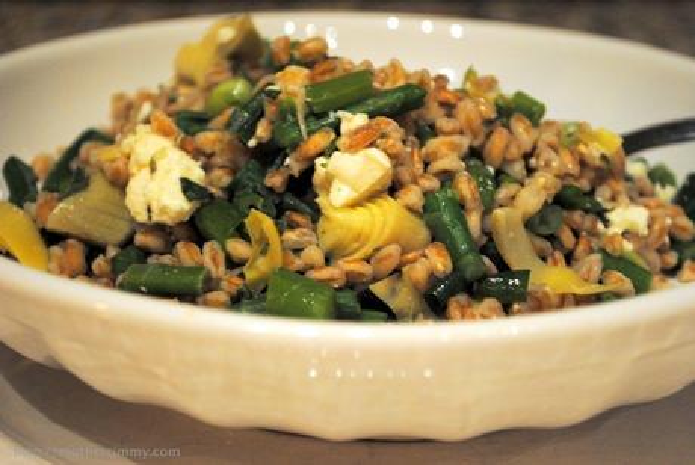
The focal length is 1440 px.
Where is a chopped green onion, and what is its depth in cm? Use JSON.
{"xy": [454, 231], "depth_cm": 35.4}
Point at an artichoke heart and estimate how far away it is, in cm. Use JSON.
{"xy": [369, 228], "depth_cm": 34.9}
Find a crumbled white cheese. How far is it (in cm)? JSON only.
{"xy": [159, 178], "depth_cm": 36.7}
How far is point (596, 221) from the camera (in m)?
0.388
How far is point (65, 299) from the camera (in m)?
0.299
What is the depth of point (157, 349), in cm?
29.6
